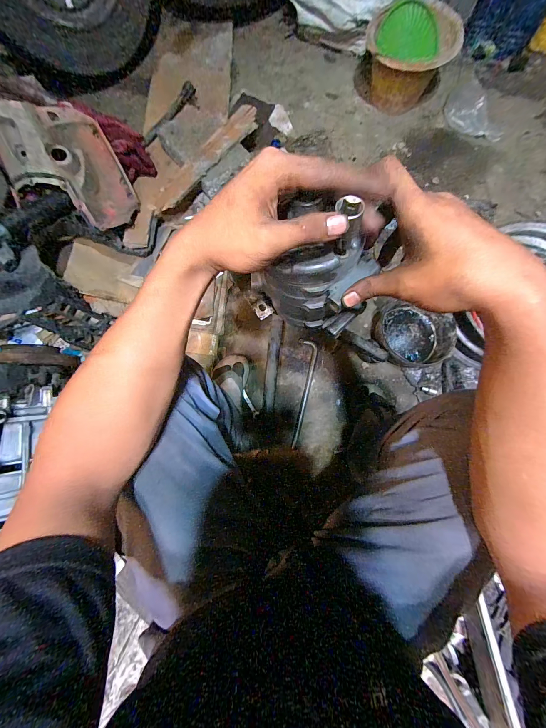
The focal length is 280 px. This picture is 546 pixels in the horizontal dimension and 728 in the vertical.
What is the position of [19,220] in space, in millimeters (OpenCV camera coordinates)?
(-634, -360, 695)

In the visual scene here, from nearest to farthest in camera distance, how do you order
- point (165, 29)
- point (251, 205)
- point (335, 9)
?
point (251, 205)
point (335, 9)
point (165, 29)

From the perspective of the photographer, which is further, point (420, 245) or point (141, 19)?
point (141, 19)

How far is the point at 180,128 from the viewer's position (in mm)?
806

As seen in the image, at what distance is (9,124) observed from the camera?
2.144ft

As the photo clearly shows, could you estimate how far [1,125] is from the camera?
646 mm

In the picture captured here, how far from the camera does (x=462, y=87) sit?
2.882ft

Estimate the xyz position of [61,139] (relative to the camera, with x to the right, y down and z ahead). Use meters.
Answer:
(-0.528, -0.562, 0.694)

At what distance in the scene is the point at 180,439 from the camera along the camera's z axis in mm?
320

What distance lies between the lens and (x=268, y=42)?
0.951 m

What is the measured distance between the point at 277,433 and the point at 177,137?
899 mm

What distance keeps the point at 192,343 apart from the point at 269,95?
911 millimetres

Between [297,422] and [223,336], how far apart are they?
1.076 feet

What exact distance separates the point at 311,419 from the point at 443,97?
1131 mm

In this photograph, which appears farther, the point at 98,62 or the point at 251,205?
the point at 98,62

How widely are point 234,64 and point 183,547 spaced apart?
54.23 inches

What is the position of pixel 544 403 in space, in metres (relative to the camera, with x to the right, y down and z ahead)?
(0.190, 0.028, 0.195)

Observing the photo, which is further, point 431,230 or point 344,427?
point 344,427

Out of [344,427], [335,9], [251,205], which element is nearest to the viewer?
[251,205]

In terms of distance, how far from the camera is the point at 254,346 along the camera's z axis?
815 mm

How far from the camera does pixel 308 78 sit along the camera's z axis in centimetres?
95.3

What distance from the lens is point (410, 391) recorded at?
770 millimetres

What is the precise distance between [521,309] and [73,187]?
984 millimetres
